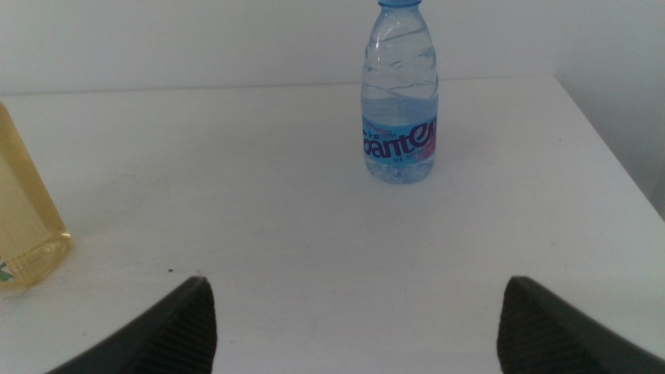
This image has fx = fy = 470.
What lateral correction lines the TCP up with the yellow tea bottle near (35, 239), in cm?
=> 22.4 cm to the left
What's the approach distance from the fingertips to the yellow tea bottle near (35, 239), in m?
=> approx. 0.209 m
